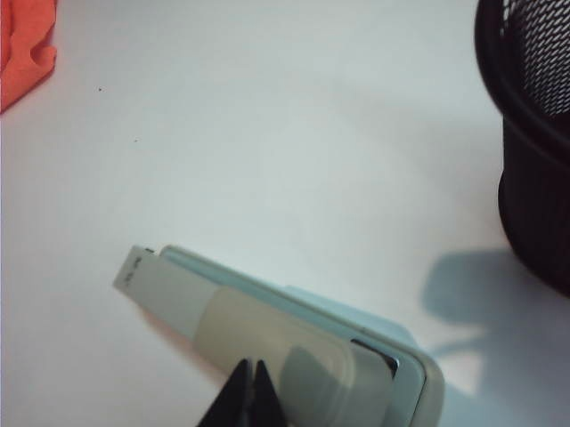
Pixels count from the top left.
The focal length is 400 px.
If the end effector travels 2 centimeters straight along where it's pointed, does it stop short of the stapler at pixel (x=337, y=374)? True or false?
False
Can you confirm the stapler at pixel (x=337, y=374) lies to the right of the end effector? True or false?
True
